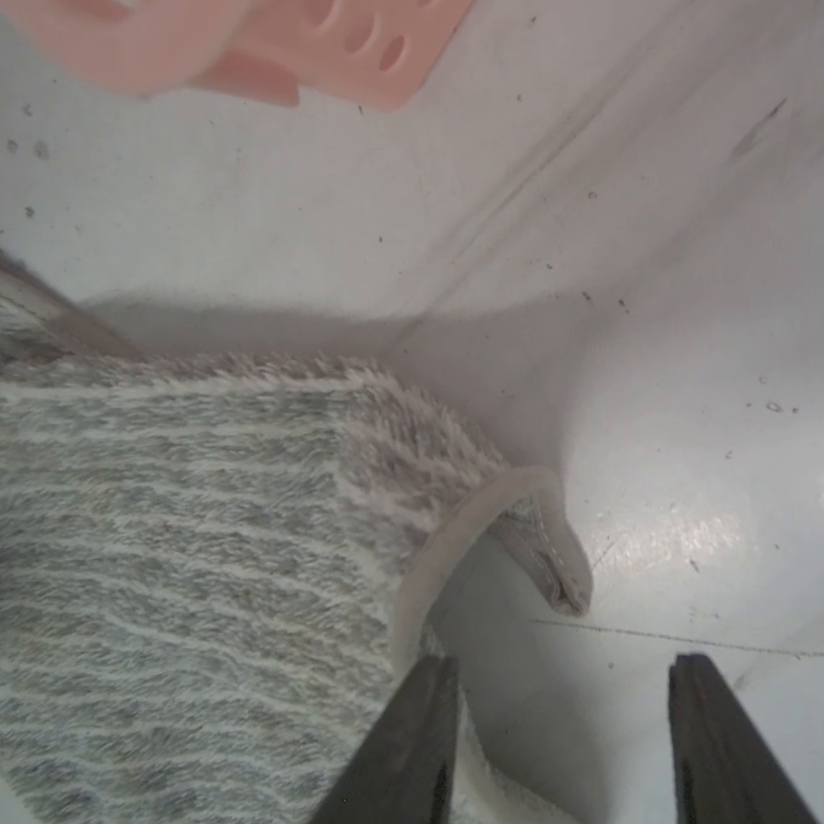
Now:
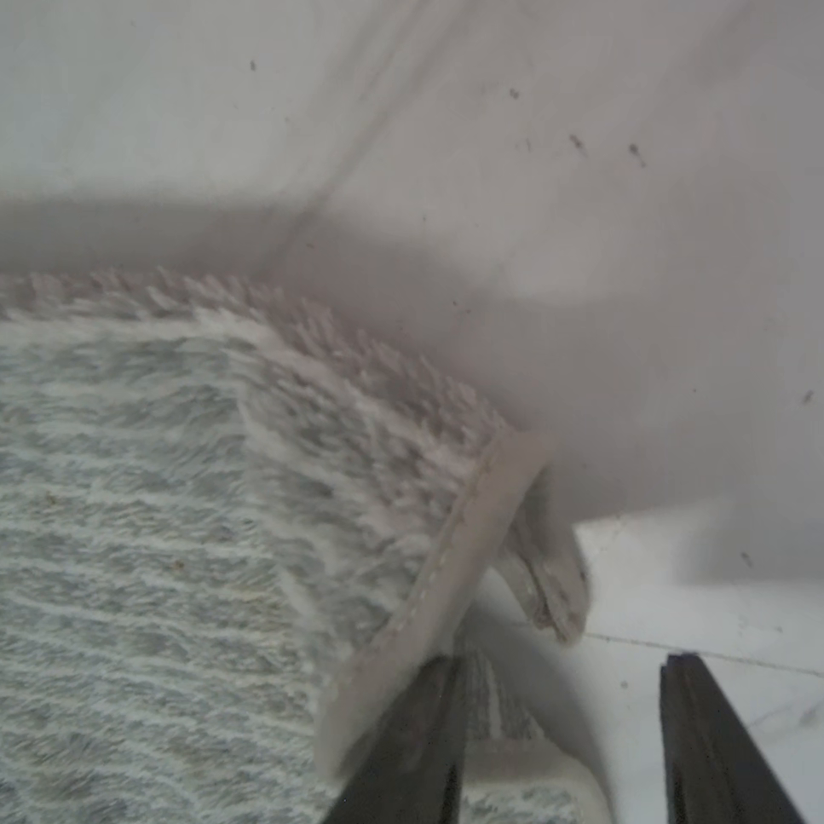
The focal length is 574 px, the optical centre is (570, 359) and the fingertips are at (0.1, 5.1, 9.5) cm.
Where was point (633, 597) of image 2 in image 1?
[618, 597]
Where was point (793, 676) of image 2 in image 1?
[728, 650]
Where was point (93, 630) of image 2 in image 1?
[167, 649]
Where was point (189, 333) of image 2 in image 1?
[339, 387]
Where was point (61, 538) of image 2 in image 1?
[160, 563]
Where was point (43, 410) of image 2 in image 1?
[201, 449]
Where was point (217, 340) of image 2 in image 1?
[357, 391]
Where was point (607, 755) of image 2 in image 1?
[596, 724]
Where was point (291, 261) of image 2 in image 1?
[393, 359]
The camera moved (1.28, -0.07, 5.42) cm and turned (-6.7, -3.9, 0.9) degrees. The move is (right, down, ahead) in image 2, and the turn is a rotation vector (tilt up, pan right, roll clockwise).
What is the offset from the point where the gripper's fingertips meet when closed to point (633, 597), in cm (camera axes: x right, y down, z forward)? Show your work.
Match in image 1: (618, 597)
Lens distortion: small
Without the rotation = (618, 597) rotated by (6.7, 3.9, -0.9) degrees = (658, 522)
Parallax in y = 522 - 597 = -75 px
Pixels from centre = 522 - 359 = 163 px
Depth = (focal length × move down - pixels from centre × move ahead) / parallax = (574 × (-0.07) - 163 × 5.42) / (-75) = (-40.18 - 883.46) / (-75) = -923.64 / (-75) = 12.3 cm
Right of the camera ≈ 1.4 cm
Down from the camera ≈ 4.7 cm
From the fingertips = (right, down, depth) - fingertips = (1.4, 4.7, 12.3) - (0.1, 5.1, 9.5) = (1.3, -0.4, 2.8) cm
Would the fingertips close on that exact spot? no
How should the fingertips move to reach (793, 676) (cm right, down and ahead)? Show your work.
Match in image 1: (728, 650)
Lens distortion: small
Without the rotation = (728, 650) rotated by (6.7, 3.9, -0.9) degrees = (766, 572)
Parallax in y = 572 - 676 = -104 px
Pixels from centre = 572 - 359 = 213 px
Depth = (focal length × move down - pixels from centre × move ahead) / parallax = (574 × (-0.07) - 213 × 5.42) / (-104) = (-40.18 - 1154.46) / (-104) = -1194.64 / (-104) = 11.5 cm
Right of the camera ≈ 4.5 cm
Down from the camera ≈ 6.0 cm
From the fingertips = (right, down, depth) - fingertips = (4.5, 6.0, 11.5) - (0.1, 5.1, 9.5) = (4.4, 0.9, 2.0) cm
Would the fingertips close on that exact spot? maybe
